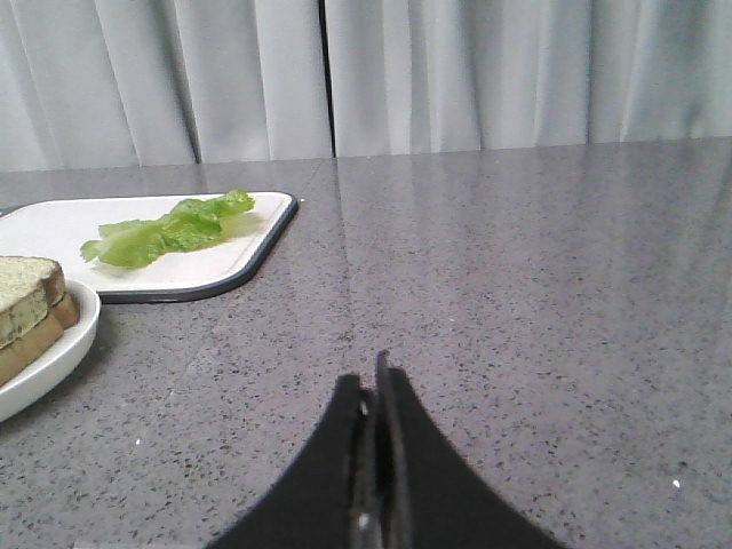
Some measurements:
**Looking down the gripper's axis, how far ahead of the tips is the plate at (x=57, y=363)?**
About 15.5 centimetres.

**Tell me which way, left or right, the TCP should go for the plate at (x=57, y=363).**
Left.

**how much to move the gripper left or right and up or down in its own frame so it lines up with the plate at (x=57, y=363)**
Left: 16.0 centimetres, then down: 8.0 centimetres.

